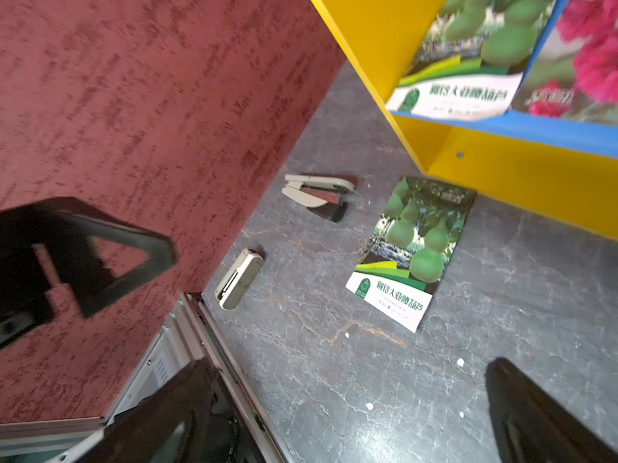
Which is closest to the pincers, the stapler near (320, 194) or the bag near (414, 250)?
That's the bag.

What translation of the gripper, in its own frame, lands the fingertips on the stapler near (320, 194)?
It's 4.1 cm left, 10.5 cm down and 38.4 cm forward in the gripper's frame.

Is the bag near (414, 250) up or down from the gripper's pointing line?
In the tool frame, the vertical direction toward the bag near (414, 250) is down.

